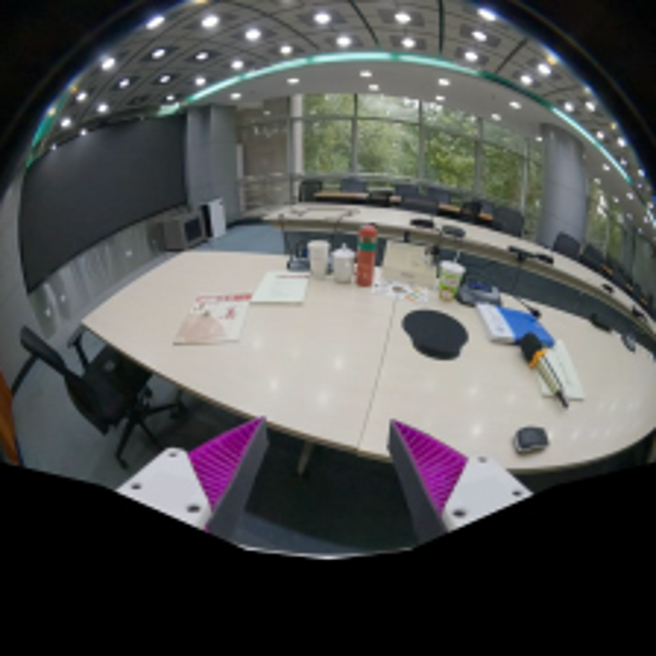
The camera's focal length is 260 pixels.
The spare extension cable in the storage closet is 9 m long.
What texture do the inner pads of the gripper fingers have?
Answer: Parallel ridges
How far off is the point seen at (434, 335) from whoever took this picture?
Answer: 705 millimetres
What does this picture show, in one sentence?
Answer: A gripper in front of a pale conference table scattered with papers, drinkware and small items, in a room with a large dark screen and windows.
nearer the camera? the large pale meeting table seen at (294, 367) or the booklet seen at (212, 320)
Answer: the large pale meeting table
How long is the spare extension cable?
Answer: 9 m
Along the viewing direction, how far away is the mouse seen at (531, 440)?
Answer: 363 millimetres
Estimate the true distance between the point seen at (434, 335) and the large pale meeting table seen at (294, 367).
Answer: 411 millimetres
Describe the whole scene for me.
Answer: It's a fisheye view of a large meeting room with pale curved tables, dark chairs and big windows with trees outside. The near table holds papers, cups, a red bottle, a flat black hat-like item and a few other small things. Two gripper fingers with magenta ridged pads reach in from the bottom.
